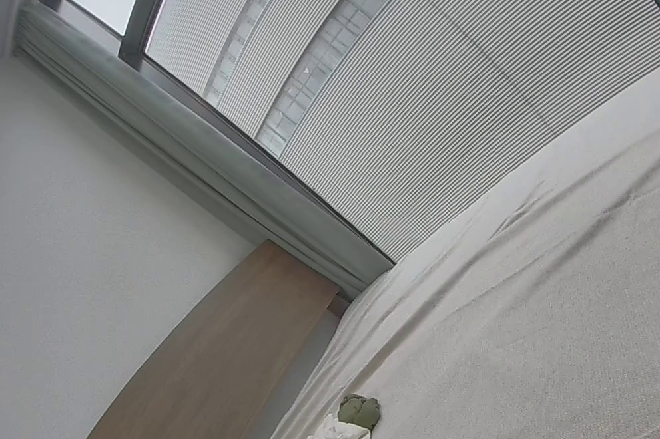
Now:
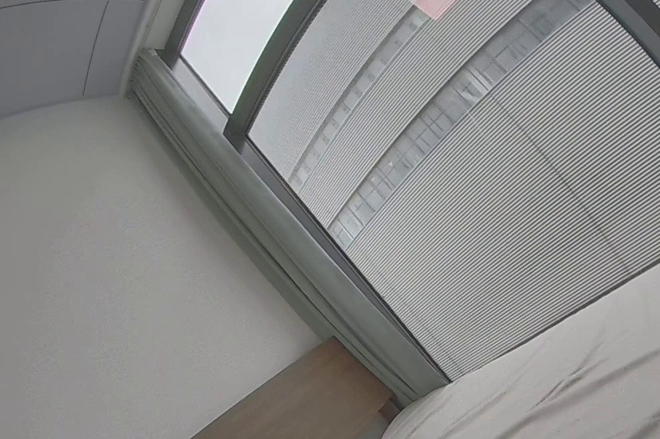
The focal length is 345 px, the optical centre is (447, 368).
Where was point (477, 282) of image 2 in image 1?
[409, 152]
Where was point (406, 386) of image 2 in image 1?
[352, 276]
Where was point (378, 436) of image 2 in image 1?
[331, 332]
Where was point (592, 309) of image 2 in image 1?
[532, 158]
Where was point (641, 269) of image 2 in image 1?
[579, 119]
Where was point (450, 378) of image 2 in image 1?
[395, 260]
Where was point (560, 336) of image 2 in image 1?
[501, 188]
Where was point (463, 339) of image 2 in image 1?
[405, 224]
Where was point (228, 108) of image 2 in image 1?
[120, 31]
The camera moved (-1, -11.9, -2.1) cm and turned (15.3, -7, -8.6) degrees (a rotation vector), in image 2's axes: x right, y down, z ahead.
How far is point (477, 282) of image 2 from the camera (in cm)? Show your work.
In image 1: (409, 152)
Lens distortion: too large to triangulate
Estimated depth ≈ 128.1 cm
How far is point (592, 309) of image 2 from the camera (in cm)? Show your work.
In image 1: (532, 158)
Lens distortion: too large to triangulate
Estimated depth ≈ 95.2 cm
